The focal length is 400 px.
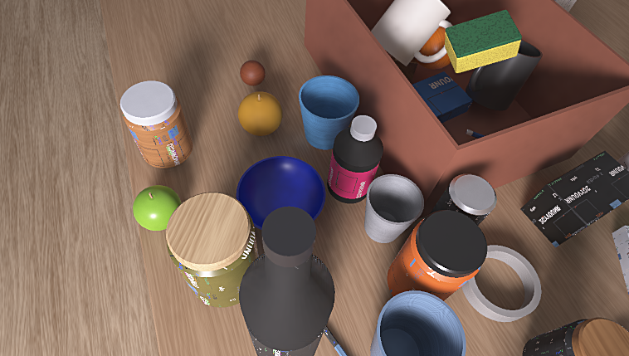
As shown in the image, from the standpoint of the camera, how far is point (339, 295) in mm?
505

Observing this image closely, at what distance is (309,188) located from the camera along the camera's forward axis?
574mm

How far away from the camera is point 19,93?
5.905 feet

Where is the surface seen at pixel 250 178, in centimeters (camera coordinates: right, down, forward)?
(-9.1, 0.1, 56.7)

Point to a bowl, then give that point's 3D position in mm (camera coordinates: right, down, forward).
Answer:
(280, 187), at (-48, 14, 578)

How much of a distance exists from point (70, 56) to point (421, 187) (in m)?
2.047

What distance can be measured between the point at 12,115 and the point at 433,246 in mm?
1988

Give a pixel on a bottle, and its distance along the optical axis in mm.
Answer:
(354, 160), 493 mm

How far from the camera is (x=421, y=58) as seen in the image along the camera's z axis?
613mm

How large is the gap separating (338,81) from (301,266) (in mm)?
412

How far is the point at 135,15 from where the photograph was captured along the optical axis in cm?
76.9

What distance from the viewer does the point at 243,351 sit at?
46.3 centimetres

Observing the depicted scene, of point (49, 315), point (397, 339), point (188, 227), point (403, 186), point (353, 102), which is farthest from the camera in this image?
point (49, 315)

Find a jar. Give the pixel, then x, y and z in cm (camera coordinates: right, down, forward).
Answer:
[157,124], at (-20.1, -6.9, 51.0)

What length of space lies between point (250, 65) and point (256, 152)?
0.151 metres

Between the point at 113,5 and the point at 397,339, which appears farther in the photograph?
the point at 113,5

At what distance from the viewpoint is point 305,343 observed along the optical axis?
0.320 meters

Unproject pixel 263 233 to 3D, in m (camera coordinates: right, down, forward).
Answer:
(-0.028, 0.030, 0.218)

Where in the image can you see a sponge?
[482,41]

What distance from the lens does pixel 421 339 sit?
46.4cm

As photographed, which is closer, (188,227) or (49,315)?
(188,227)
